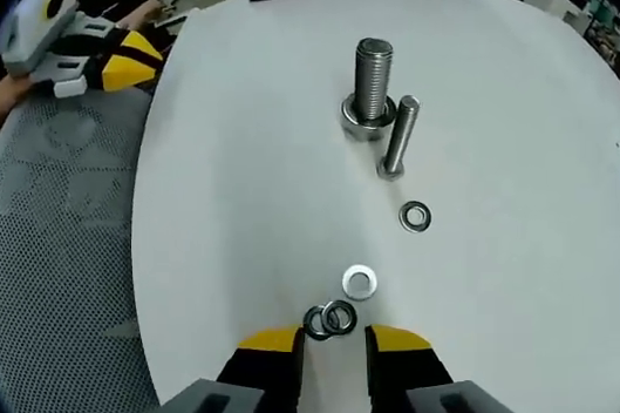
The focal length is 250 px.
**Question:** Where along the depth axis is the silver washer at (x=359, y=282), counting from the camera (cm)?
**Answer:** 13.1 cm

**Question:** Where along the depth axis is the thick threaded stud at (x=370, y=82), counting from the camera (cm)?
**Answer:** 11.7 cm

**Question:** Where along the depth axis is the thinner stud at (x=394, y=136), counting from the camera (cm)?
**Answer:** 11.7 cm

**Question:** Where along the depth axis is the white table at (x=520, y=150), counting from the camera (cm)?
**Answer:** 15.1 cm

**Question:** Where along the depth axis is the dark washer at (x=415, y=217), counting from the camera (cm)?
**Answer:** 14.0 cm

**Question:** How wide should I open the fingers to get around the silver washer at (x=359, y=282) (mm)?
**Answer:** 19 mm

